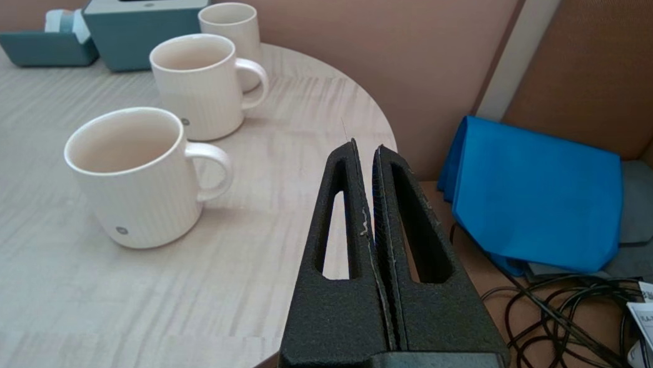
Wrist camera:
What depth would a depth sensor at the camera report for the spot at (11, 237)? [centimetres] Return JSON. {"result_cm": 39.0}
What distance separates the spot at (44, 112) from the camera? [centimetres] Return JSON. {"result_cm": 54.2}
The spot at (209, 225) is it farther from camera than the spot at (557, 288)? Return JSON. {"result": false}
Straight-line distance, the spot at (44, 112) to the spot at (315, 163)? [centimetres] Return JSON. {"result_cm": 38.5}
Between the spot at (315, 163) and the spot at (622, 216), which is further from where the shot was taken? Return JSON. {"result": "spot at (622, 216)"}
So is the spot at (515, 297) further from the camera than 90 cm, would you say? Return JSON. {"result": false}
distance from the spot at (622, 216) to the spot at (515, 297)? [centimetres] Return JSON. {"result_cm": 25.7}
